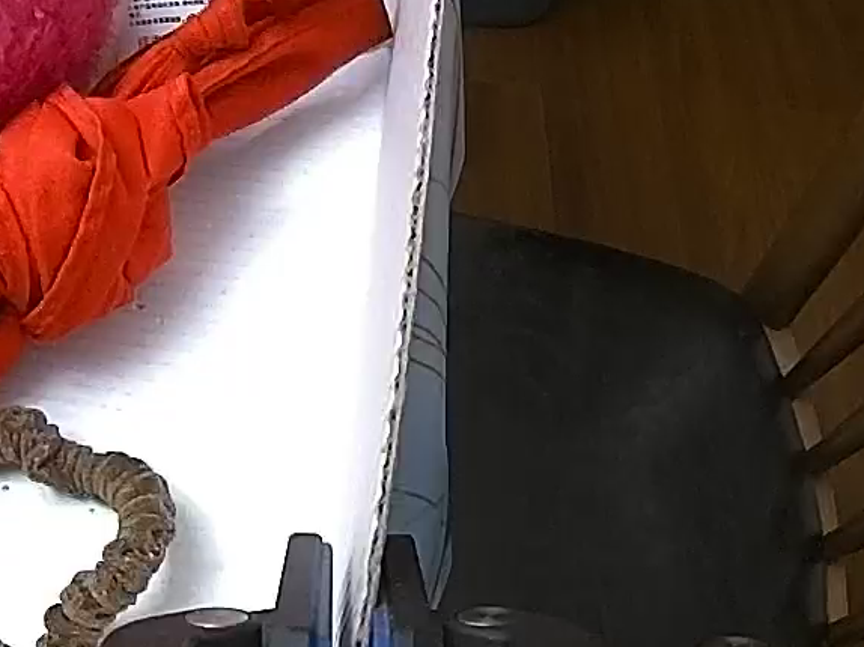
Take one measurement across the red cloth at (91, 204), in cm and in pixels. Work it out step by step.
Real size ≈ 4.5 cm
Edges: (24, 110), (144, 278)
Size in the image = sqrt((144 - 24)^2 + (278 - 110)^2) = 206 px
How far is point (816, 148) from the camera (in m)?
1.282
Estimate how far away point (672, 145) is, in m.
1.268
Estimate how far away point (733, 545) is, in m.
0.631
